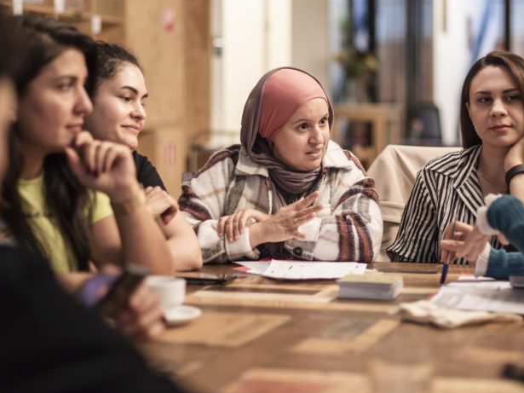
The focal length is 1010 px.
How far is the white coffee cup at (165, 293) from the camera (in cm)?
206.8
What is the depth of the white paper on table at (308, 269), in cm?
273.8
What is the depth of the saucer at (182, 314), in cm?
204.5
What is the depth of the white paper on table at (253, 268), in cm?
281.6
